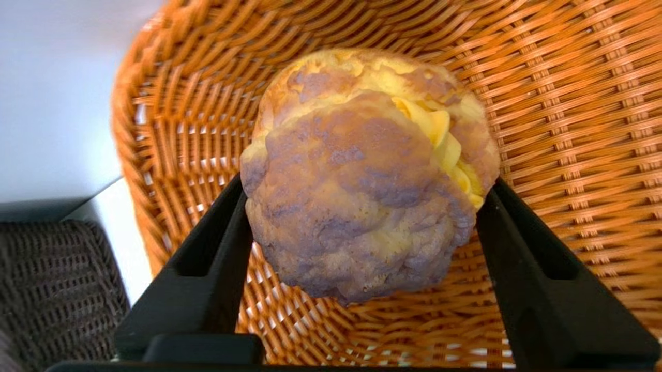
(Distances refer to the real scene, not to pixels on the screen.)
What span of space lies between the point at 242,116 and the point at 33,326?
0.839 ft

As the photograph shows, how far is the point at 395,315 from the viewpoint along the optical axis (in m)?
0.172

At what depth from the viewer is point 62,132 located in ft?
0.685

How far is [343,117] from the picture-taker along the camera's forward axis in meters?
0.073

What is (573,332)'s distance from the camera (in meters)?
0.064

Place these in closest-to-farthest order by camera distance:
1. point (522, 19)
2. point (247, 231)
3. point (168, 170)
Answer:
1. point (247, 231)
2. point (522, 19)
3. point (168, 170)

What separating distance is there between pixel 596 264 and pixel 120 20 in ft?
0.699

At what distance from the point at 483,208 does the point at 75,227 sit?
38.3 centimetres

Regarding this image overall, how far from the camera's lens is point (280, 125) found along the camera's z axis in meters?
0.082

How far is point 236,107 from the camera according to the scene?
174 millimetres

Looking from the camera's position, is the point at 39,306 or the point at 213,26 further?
the point at 39,306

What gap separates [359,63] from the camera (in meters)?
0.086

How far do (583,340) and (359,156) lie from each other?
5.5 cm

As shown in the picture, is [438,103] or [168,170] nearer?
[438,103]

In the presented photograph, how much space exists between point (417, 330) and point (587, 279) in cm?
10.1

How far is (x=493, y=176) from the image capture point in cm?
9.0

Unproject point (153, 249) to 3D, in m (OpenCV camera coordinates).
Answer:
(-0.080, 0.027, 0.148)

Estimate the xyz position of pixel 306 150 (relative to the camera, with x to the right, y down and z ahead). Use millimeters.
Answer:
(-6, -9, 77)

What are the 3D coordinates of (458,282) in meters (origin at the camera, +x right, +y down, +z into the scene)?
(0.059, 0.045, 0.158)

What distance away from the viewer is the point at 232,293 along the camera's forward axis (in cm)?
8.5

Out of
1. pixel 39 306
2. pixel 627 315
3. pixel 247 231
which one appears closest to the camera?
pixel 627 315

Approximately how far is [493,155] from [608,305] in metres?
0.041

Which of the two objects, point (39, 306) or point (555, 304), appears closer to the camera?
point (555, 304)
